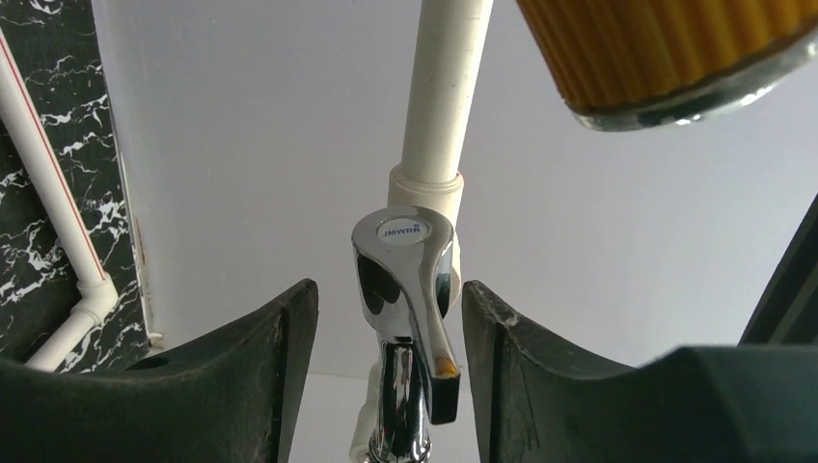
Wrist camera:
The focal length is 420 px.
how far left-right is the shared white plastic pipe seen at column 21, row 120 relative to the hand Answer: left 33.8 centimeters
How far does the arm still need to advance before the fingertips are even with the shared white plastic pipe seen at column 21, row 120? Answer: 24.1 centimeters
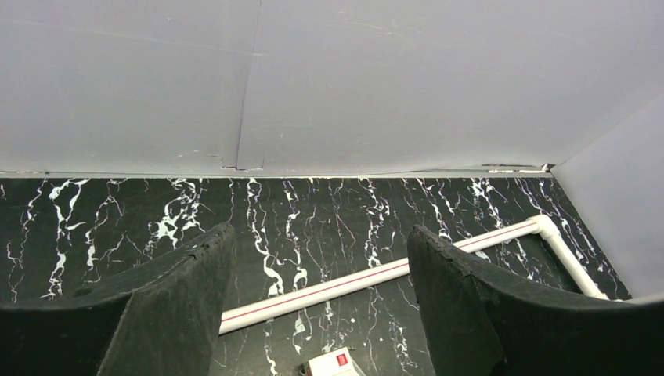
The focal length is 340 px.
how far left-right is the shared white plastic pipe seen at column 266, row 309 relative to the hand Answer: left 7.7 centimeters
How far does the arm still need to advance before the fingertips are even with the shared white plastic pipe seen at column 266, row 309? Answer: 8.5 centimeters
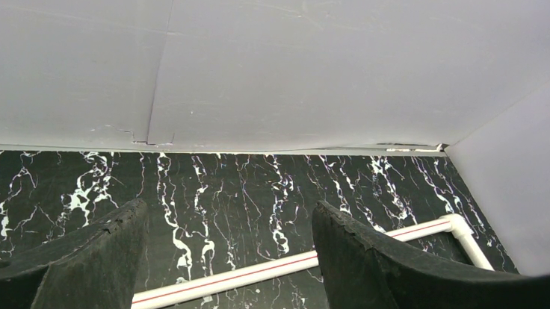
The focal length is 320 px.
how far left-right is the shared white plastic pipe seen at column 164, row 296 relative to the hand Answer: left 9.0 centimeters
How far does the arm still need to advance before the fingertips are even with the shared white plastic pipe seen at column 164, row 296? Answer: 6.0 centimeters
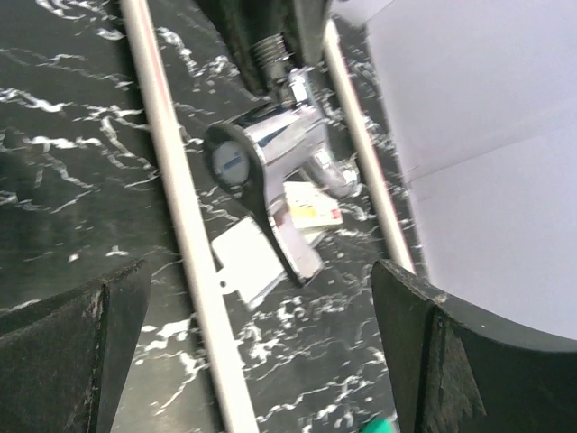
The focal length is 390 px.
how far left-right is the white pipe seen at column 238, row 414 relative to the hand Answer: left 2.8 centimeters
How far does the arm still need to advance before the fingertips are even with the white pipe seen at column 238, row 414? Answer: 0.6 centimeters
